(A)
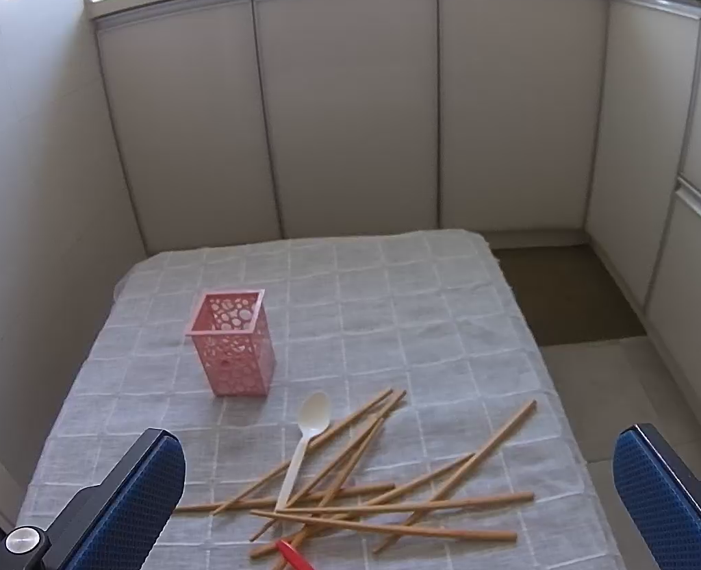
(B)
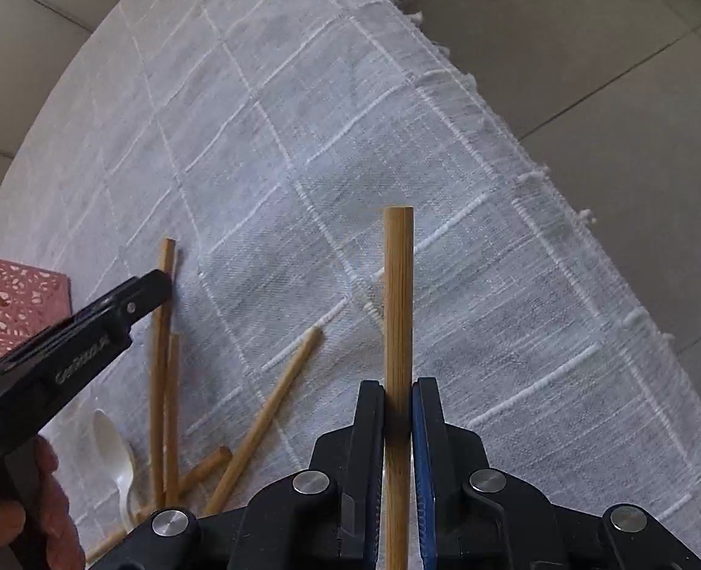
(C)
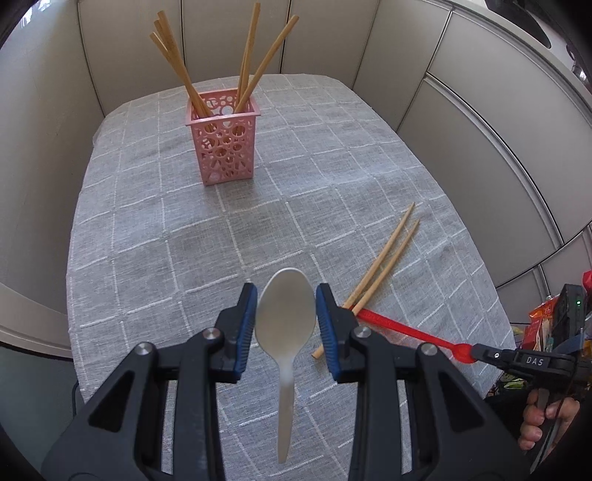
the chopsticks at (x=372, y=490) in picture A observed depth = 445 millimeters
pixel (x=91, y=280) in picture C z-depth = 186 millimeters
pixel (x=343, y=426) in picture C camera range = 154 millimeters
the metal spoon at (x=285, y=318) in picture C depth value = 104 millimeters
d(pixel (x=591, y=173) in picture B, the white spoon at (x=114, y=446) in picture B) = 496 millimeters
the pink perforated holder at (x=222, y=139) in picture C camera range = 220 millimeters
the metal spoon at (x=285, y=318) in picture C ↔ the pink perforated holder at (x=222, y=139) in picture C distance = 192 millimeters
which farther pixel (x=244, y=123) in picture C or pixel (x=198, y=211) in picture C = Pixel (x=198, y=211) in picture C
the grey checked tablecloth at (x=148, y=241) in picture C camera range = 221 millimeters
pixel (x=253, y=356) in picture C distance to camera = 182 millimeters
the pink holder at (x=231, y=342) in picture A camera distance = 520 millimeters
